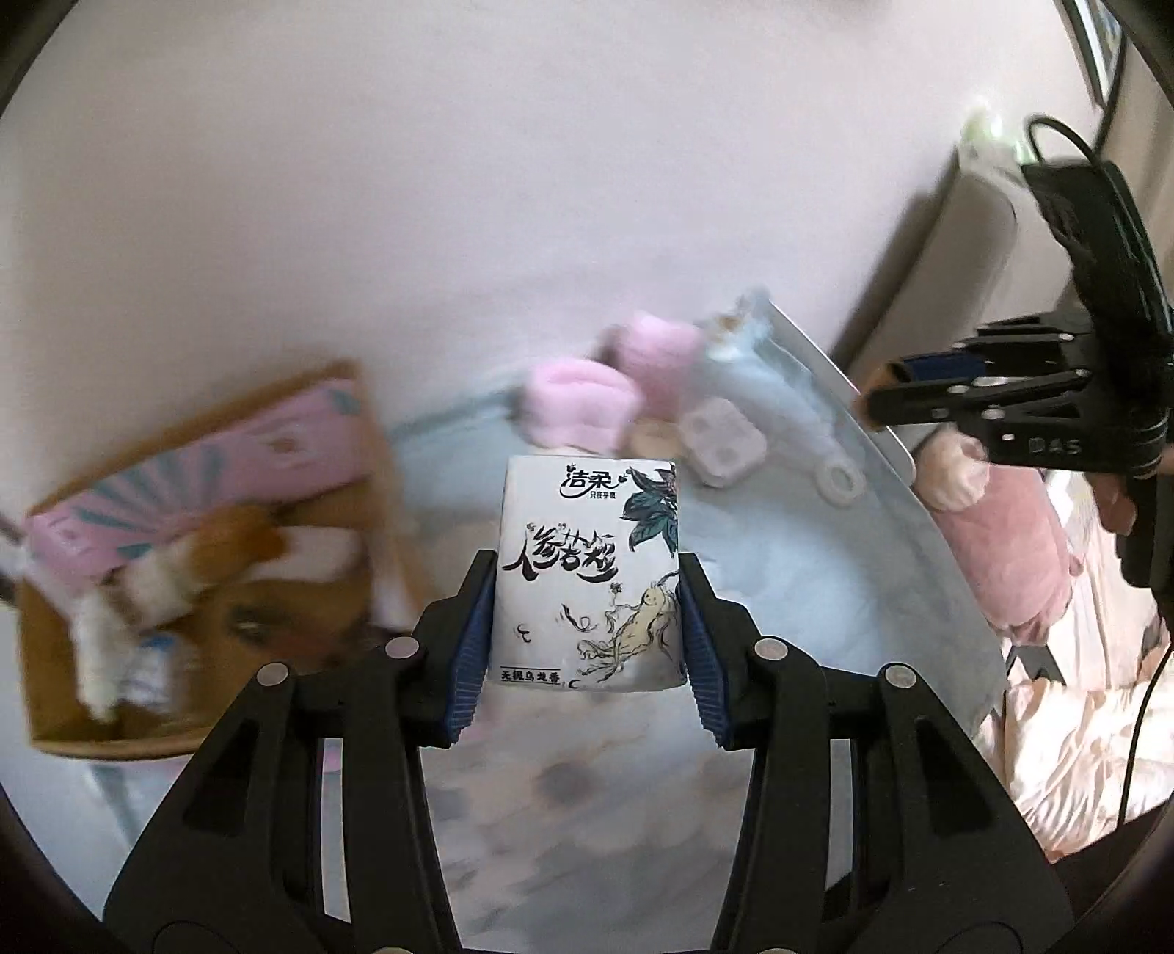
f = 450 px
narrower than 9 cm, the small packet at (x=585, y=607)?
yes
